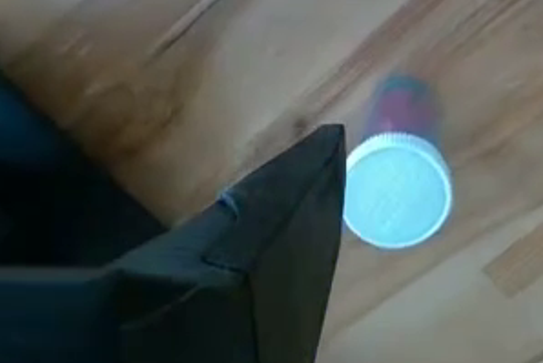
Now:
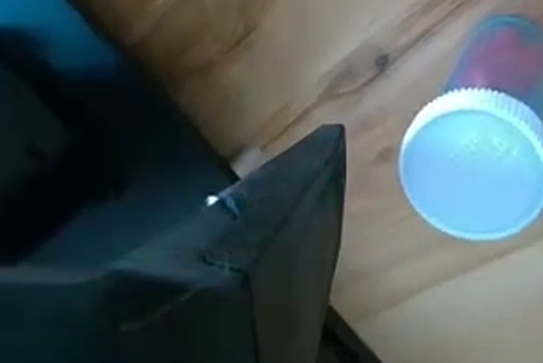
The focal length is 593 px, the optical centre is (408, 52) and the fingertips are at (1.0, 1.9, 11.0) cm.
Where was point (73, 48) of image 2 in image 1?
[14, 137]
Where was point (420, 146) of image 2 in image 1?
[352, 179]
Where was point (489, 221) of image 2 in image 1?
[404, 236]
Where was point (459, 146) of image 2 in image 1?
[382, 177]
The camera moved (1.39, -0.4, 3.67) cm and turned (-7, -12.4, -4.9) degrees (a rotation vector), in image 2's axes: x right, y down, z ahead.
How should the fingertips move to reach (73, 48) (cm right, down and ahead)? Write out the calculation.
Match in image 1: (14, 137)
Lens distortion: small
Corrected for the turn = (14, 137) rotated by (7, 12.4, 4.9) degrees = (178, 34)
Shift in x = 178 - 73 = 105 px
Pixels from centre = 178 - 408 = -230 px
Depth = (focal length * move right - pixels from centre * move ahead) / shift = (593 * 1.39 - (-230) * 3.67) / 105 = (824.27 - (-844.1)) / 105 = 1668.37 / 105 = 15.9 cm
Right of the camera = (x - centre x) * depth / focal length = (73 - 408) * 15.9 / 593 = -9.0 cm
Down from the camera = (y - centre y) * depth / focal length = (48 - 52) * 15.9 / 593 = -0.1 cm
From the fingertips = (right, down, depth) - fingertips = (-9.0, -0.1, 15.9) - (1.0, 1.9, 11.0) = (-10.0, -2.0, 4.9) cm
Is that point where the fingertips would close? no
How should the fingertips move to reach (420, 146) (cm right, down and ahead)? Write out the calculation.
Match in image 1: (352, 179)
Lens distortion: small
Corrected for the turn = (352, 179) rotated by (7, 12.4, 4.9) degrees = (473, 105)
Shift in x = 473 - 420 = 53 px
Pixels from centre = 473 - 408 = 65 px
Depth = (focal length * move right - pixels from centre * move ahead) / shift = (593 * 1.39 - 65 * 3.67) / 53 = (824.27 - 238.55) / 53 = 585.72 / 53 = 11.1 cm
Right of the camera = (x - centre x) * depth / focal length = (420 - 408) * 11.1 / 593 = 0.2 cm
Down from the camera = (y - centre y) * depth / focal length = (146 - 52) * 11.1 / 593 = 1.8 cm
From the fingertips = (right, down, depth) - fingertips = (0.2, 1.8, 11.1) - (1.0, 1.9, 11.0) = (-0.8, -0.1, 0.1) cm
Is that point where the fingertips would close? yes
